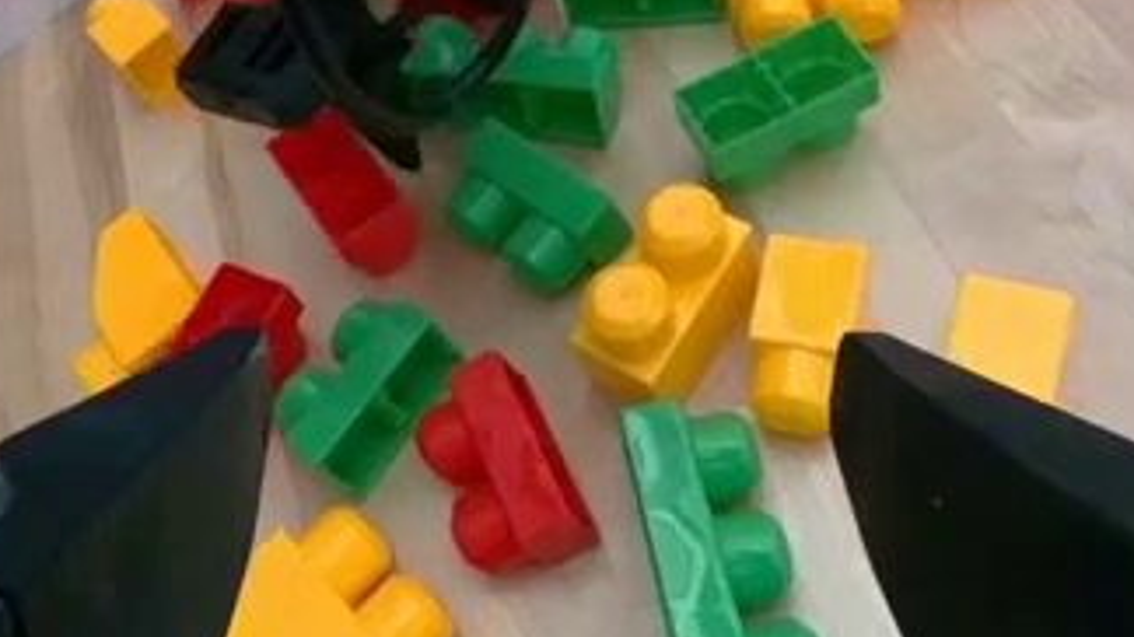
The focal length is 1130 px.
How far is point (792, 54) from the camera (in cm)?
39.9
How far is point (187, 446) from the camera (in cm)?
8.0
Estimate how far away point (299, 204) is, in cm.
47.0
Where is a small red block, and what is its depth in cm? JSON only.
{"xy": [526, 526], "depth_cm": 34.2}
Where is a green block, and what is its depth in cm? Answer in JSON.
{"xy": [526, 204], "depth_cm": 40.1}
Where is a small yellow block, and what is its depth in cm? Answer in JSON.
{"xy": [666, 299], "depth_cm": 34.3}
